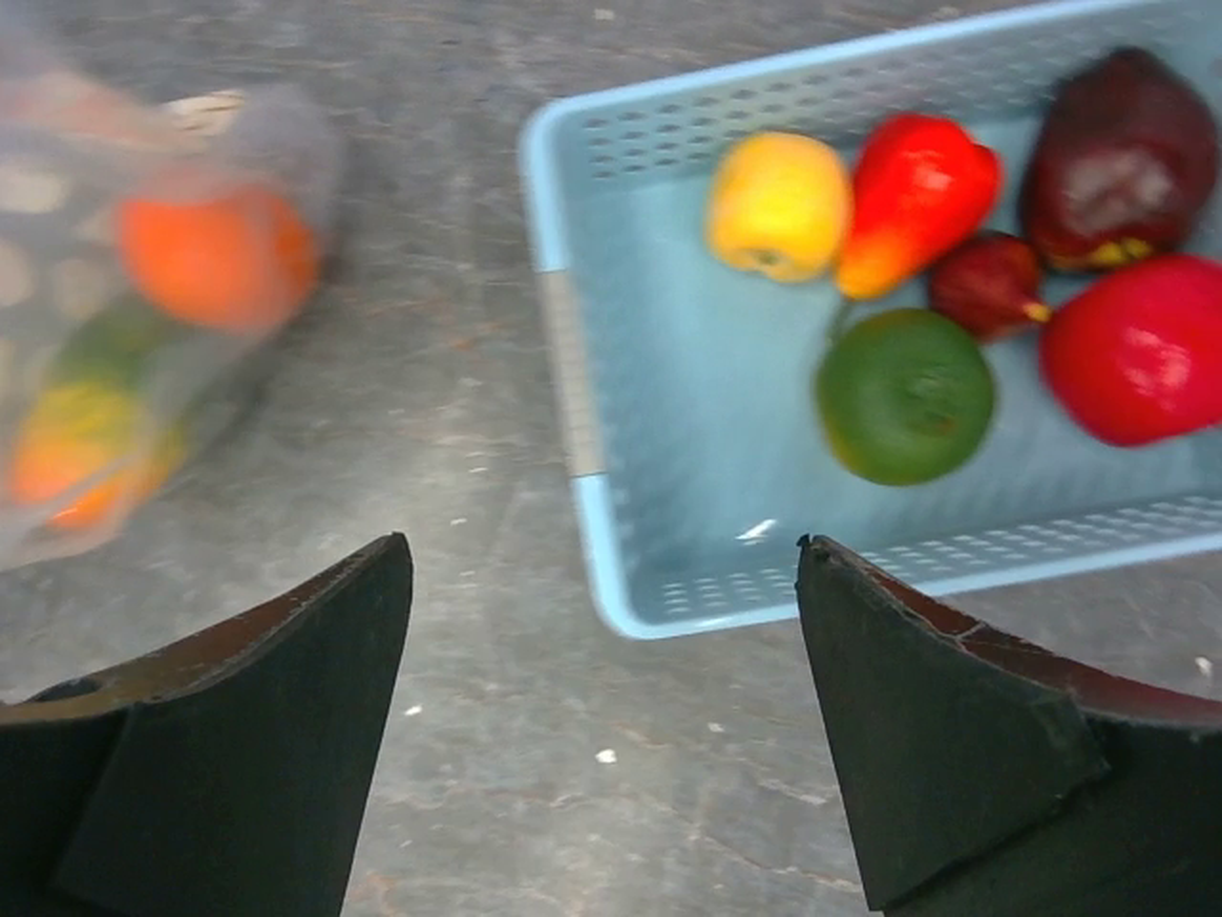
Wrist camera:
On a slide of this picture viewed from its printed side, which way from the orange fruit near <226, 262> is the yellow fruit near <778, 218>, right or left?
Answer: right
For an observer opposite the camera and looking at it, does the orange fruit near <226, 262> appear to the right of the green lime near <905, 392>?
Answer: yes
With a dark bar growing down from the image's top, would the green lime near <905, 392> stay uncovered longer than the yellow fruit near <778, 218>?
Answer: yes
